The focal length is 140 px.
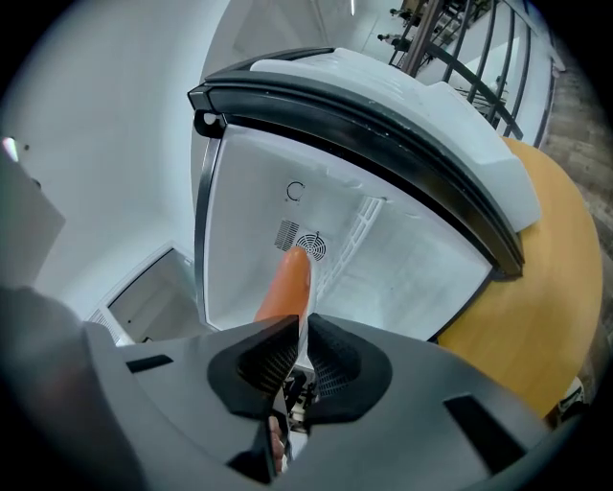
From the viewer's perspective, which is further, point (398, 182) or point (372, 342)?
point (398, 182)

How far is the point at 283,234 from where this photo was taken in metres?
0.392

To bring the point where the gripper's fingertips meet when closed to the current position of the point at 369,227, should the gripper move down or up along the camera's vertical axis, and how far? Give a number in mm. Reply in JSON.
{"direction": "up", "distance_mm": 73}

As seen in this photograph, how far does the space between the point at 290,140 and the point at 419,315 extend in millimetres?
362

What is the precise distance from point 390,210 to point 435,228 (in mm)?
186

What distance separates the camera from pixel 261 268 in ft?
1.460

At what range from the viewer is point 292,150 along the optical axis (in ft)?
0.418

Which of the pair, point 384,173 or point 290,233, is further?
point 290,233

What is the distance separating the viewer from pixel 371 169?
0.121 metres

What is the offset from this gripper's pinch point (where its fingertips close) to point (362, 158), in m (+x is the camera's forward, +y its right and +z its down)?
(0.012, 0.060, -0.132)

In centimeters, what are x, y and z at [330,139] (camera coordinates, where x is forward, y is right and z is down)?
(9.7, 2.0, -8.1)

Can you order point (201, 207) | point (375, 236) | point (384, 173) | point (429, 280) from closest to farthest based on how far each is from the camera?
point (384, 173) → point (201, 207) → point (429, 280) → point (375, 236)

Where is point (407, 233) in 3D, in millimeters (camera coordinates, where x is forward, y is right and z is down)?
(323, 259, -26)

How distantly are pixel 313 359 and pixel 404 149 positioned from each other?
17.1cm

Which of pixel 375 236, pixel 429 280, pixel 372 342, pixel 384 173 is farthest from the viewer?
pixel 375 236

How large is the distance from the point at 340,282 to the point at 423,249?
0.242 m

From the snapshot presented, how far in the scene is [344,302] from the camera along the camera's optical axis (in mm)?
442

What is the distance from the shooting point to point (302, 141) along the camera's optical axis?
121 mm

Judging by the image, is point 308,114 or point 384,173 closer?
point 308,114

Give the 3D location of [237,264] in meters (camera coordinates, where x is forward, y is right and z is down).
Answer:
(0.311, -0.156, 0.047)

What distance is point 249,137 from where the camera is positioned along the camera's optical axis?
128 millimetres

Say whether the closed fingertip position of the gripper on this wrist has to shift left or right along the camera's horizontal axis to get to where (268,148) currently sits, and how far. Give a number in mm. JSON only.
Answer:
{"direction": "left", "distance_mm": 34}

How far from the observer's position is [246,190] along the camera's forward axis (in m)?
0.220

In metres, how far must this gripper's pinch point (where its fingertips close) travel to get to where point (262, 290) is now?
0.352

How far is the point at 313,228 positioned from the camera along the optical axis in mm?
372

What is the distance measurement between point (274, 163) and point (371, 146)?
0.220 metres

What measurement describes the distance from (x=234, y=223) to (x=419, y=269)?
0.402 meters
